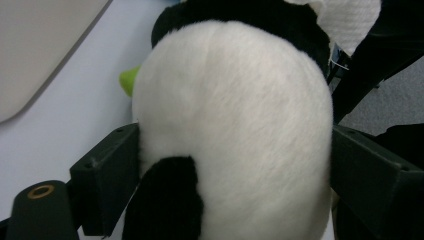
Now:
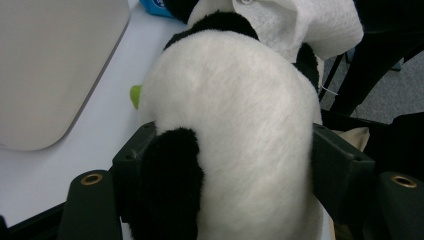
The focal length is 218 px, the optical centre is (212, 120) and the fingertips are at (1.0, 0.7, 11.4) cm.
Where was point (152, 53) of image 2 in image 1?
[136, 27]
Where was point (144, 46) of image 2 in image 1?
[128, 18]
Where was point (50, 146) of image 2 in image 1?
[4, 122]
